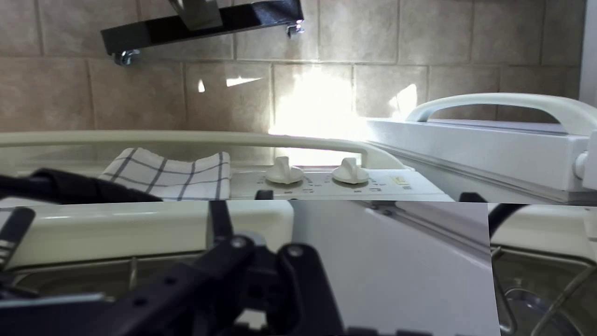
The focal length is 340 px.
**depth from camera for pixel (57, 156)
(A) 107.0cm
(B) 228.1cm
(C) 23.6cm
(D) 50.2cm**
(D) 50.2cm

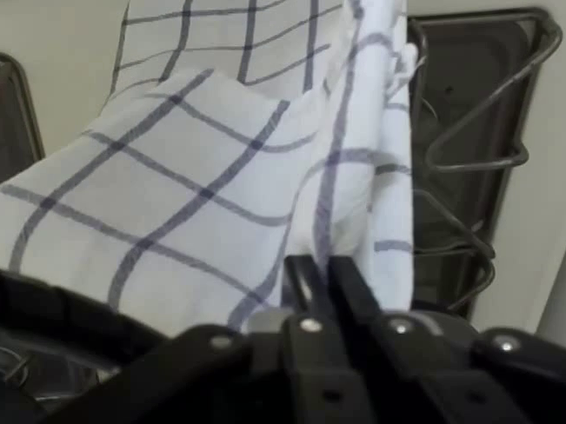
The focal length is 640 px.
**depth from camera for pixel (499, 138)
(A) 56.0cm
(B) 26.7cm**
(A) 56.0cm

